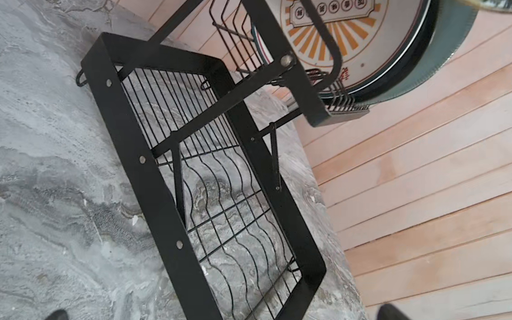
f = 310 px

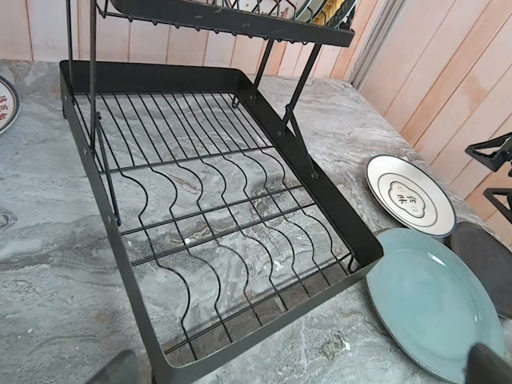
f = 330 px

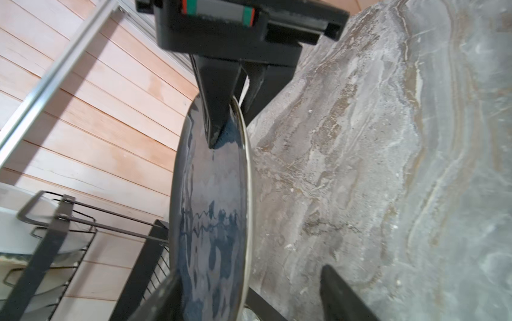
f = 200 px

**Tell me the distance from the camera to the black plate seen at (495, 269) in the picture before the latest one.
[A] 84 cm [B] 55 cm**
B

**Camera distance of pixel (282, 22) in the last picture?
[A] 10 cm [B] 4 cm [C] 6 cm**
A

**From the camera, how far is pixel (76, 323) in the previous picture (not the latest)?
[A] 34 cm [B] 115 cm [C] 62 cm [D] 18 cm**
A

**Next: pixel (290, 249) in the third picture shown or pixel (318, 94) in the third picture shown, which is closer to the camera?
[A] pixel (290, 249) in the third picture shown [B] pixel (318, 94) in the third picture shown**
A

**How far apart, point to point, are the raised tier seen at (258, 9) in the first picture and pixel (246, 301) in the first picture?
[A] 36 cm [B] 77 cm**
A

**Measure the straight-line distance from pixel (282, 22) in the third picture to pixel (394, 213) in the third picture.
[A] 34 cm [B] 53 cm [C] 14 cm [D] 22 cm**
D

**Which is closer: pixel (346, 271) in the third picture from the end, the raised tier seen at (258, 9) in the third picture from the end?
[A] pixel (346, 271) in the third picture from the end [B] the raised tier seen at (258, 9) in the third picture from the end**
B

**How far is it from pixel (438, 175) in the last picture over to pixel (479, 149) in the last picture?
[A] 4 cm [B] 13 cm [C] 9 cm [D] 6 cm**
A

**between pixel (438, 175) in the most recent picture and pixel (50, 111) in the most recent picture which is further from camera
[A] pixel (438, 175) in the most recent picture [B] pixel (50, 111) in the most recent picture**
B

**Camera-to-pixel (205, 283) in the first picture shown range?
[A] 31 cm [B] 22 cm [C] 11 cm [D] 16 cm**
A

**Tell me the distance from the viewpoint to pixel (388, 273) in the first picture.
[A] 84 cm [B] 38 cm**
A

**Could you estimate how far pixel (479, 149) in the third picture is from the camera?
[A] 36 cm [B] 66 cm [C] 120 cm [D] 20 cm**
D

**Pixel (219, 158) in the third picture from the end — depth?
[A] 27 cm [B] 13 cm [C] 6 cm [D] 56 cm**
D

